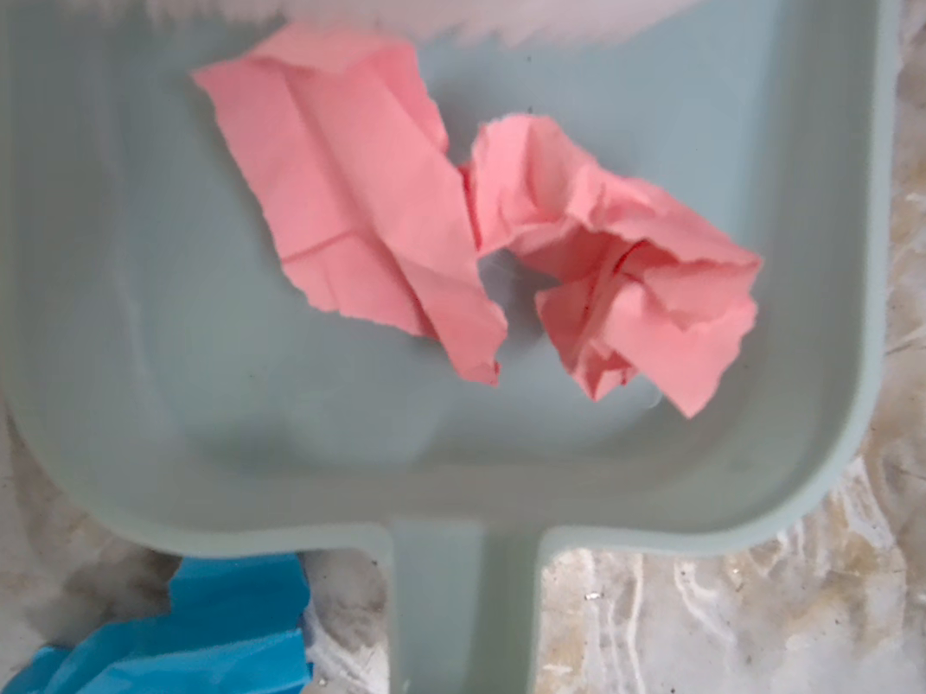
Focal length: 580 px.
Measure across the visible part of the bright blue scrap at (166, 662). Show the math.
Actual span ≈ 6.2 cm
Edge pixels: (26, 667), (307, 657)
Span in the image = √((307 − 26)² + (667 − 657)²) = 281 px
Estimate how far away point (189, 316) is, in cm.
10.0
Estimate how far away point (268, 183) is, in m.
0.098
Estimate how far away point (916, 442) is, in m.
0.122
